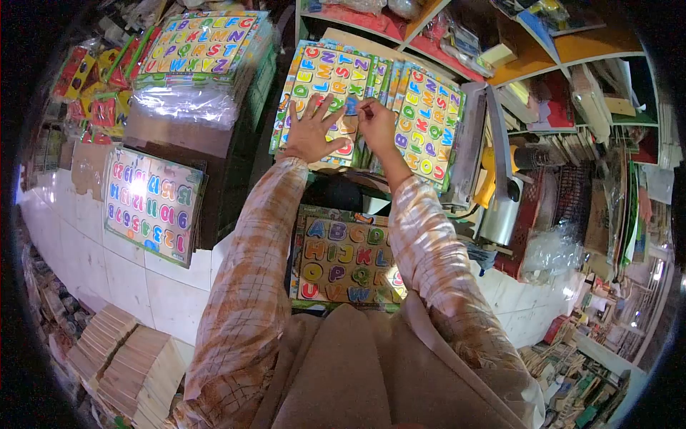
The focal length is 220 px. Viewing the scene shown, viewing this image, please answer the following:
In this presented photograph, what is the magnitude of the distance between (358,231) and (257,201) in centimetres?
20.6

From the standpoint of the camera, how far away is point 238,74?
0.33 meters

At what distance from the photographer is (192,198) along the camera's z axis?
1.126ft

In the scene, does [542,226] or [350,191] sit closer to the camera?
[350,191]

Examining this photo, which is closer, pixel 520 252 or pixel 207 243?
pixel 207 243

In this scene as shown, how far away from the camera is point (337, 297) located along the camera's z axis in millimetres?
425

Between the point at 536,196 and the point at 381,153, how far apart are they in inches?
33.93

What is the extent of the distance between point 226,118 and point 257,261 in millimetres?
343

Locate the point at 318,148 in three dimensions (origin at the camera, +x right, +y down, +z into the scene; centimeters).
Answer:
(-7.3, -14.0, 43.6)

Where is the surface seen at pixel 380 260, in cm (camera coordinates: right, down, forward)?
(5.6, 9.1, 44.4)

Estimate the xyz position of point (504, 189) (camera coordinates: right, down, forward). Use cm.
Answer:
(31.6, -5.6, 38.0)

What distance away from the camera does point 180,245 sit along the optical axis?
34.8 centimetres

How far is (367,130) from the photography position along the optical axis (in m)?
0.39

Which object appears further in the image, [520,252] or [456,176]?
[520,252]

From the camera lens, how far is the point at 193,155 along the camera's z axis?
0.41 metres

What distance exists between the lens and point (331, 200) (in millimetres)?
506

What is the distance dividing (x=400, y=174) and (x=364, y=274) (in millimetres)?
211

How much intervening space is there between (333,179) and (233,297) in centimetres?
36.6

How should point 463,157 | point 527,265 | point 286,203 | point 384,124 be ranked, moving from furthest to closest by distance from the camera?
point 527,265 > point 463,157 > point 384,124 > point 286,203

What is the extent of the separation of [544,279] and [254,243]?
4.328ft

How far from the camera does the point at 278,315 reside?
0.22 metres

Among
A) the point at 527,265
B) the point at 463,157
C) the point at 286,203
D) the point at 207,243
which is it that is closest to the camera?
the point at 286,203

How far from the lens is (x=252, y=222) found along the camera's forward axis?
262 millimetres
